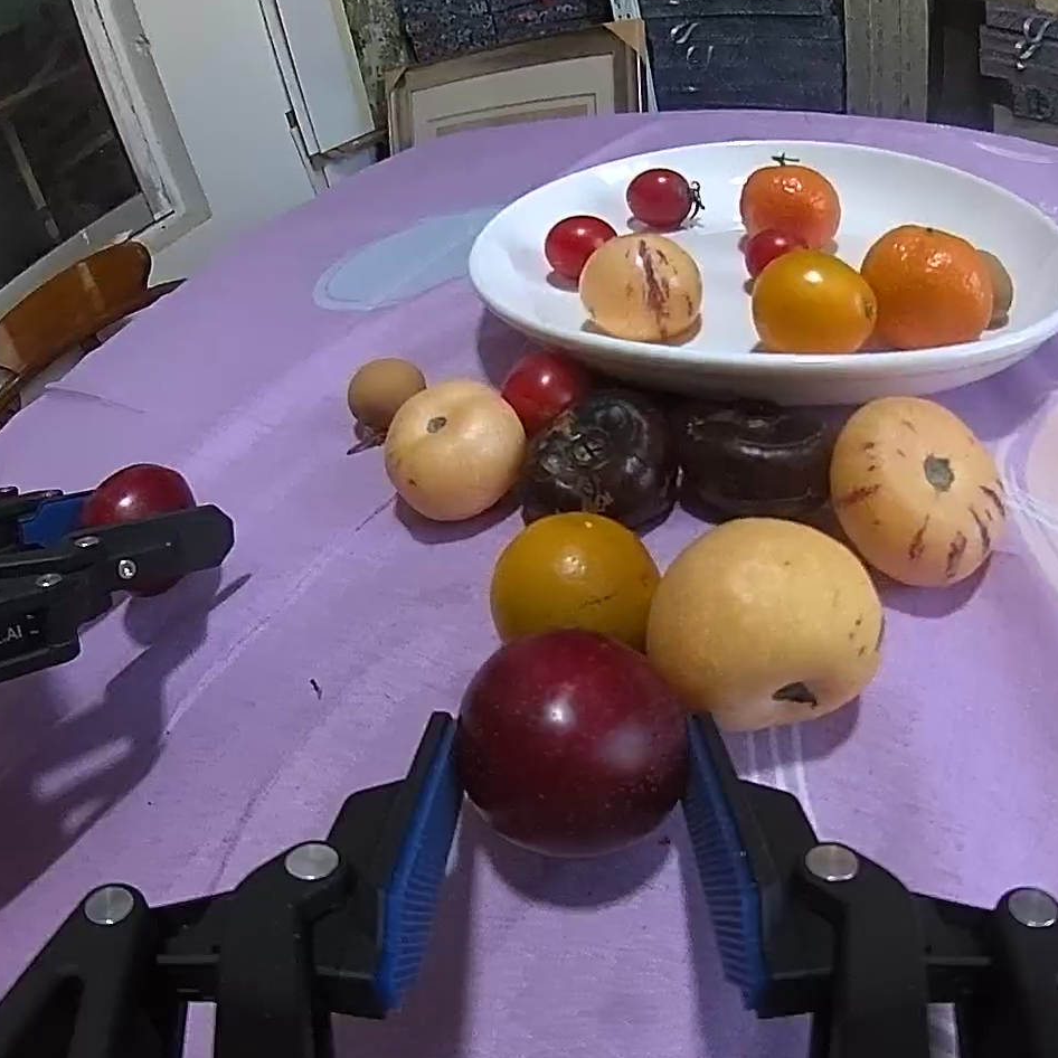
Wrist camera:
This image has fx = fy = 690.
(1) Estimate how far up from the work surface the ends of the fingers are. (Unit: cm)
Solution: 1.8 cm
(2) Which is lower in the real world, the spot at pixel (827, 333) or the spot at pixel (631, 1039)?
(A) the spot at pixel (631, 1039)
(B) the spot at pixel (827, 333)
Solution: A
